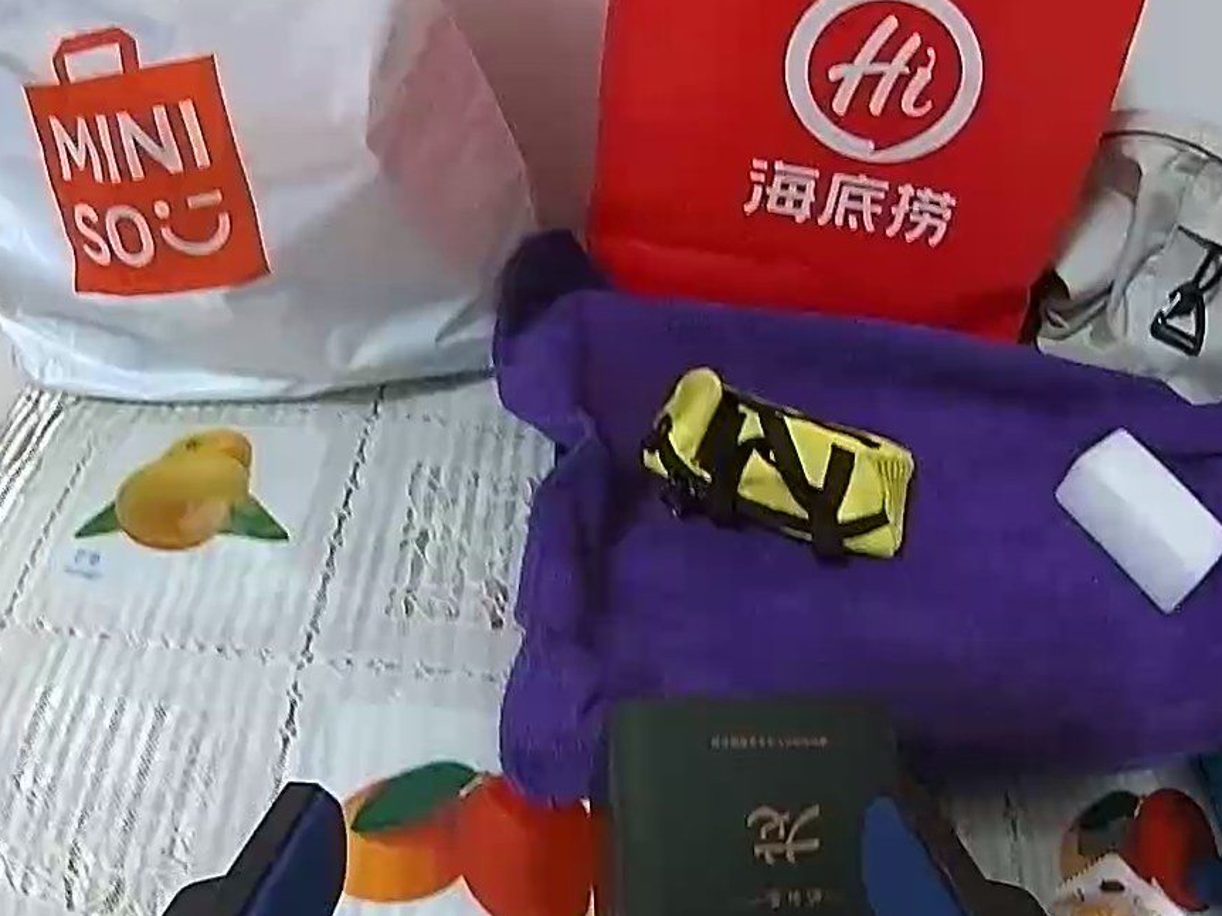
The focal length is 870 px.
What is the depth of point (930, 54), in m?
0.294
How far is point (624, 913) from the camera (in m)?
0.188
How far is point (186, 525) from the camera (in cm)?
31.0
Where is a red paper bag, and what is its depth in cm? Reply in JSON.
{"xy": [868, 37], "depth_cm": 29.1}
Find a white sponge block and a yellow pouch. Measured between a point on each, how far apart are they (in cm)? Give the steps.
White sponge block: at (1143, 516), depth ~ 33.6 cm
Yellow pouch: at (733, 460), depth ~ 33.1 cm
Offset in the image plane ~ 19.2 cm
Depth offset = 33.6 - 33.1 = 0.5 cm
Total distance = sqrt(offset in the image plane**2 + depth offset**2) = sqrt(19.2**2 + 0.5**2) = 19.2 cm
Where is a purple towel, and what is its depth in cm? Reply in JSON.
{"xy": [1010, 645], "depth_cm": 31.8}
